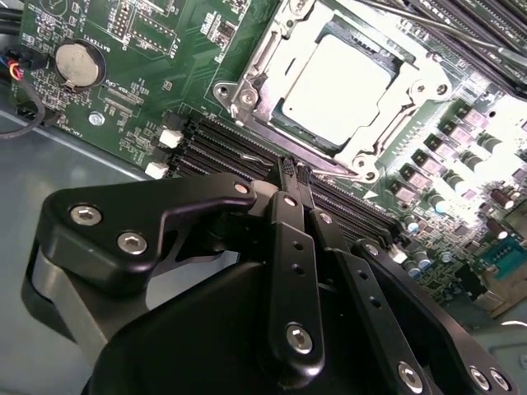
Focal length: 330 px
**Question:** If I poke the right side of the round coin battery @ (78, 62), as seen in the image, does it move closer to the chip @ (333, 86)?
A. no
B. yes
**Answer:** A

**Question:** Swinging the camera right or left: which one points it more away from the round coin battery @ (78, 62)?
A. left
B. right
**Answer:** B

